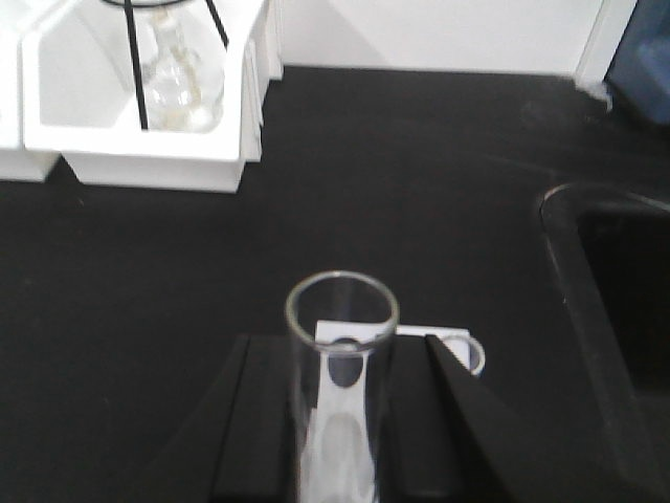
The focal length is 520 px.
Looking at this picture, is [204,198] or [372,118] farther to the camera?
[372,118]

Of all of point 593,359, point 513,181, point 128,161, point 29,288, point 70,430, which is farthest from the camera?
point 513,181

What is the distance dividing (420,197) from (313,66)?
227 millimetres

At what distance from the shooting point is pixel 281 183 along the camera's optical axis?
42.7 centimetres

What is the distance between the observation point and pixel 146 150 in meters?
0.367

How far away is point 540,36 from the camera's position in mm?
530

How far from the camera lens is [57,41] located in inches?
15.36

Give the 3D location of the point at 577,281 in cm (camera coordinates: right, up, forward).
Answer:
(16.9, -3.2, 36.3)

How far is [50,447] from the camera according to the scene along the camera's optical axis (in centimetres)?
28.0

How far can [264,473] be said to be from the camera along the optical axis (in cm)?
7.4

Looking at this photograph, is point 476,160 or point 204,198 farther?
point 476,160

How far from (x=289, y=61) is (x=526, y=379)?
405 mm

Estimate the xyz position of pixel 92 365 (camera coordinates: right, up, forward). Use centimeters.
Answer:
(-14.4, -7.8, 31.4)

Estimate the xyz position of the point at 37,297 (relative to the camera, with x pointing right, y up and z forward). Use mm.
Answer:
(-197, -41, 348)

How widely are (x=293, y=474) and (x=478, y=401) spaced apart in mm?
32

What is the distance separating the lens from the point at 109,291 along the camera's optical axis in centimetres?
35.1

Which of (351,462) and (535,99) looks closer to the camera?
(351,462)

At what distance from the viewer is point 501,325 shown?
13.32 inches

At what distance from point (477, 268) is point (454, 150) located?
0.442 feet

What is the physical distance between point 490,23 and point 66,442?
50.3 centimetres

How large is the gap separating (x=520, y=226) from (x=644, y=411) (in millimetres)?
150

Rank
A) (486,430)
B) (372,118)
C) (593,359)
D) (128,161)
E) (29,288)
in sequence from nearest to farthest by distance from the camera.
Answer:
1. (486,430)
2. (593,359)
3. (29,288)
4. (128,161)
5. (372,118)

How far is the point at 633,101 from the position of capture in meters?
0.492
